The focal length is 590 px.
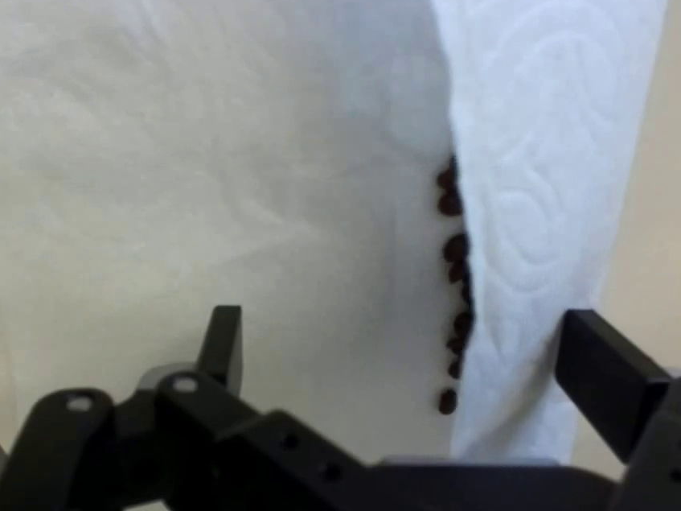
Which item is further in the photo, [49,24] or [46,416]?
[49,24]

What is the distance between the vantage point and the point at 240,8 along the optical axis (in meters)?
0.157

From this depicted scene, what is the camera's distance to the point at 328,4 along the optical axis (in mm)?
162

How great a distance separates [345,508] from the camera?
7.4cm

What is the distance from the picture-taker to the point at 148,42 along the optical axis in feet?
0.508

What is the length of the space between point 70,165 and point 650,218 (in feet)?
0.610

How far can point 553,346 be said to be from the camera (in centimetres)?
16.7

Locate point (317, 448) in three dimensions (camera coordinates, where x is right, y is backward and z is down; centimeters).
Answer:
(-0.4, -8.9, 2.9)

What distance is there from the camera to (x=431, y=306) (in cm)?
20.2

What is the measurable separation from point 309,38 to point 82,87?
0.063m

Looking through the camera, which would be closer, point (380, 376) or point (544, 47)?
point (544, 47)

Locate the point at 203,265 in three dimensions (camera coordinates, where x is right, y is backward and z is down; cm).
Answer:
(-4.3, -18.0, 0.3)

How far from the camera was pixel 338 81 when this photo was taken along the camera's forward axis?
0.556 feet

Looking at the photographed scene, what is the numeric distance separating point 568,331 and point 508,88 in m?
0.064

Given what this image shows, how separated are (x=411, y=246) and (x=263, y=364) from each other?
0.205 ft

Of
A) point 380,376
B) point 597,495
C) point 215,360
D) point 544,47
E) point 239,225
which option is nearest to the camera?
point 597,495

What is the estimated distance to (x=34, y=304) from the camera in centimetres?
17.2

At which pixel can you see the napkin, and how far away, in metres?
[218, 154], 0.169 metres
